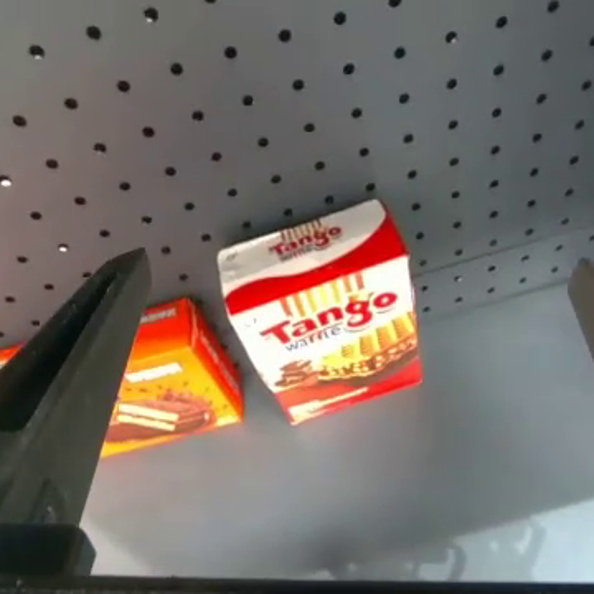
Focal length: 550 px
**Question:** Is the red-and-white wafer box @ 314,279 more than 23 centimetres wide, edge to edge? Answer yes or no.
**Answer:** no

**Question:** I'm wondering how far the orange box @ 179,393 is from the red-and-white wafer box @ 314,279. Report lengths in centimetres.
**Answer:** 13.2 centimetres

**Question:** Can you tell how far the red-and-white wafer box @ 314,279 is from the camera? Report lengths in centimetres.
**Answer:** 28.2 centimetres

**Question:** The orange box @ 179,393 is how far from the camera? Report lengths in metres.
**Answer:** 0.350 metres

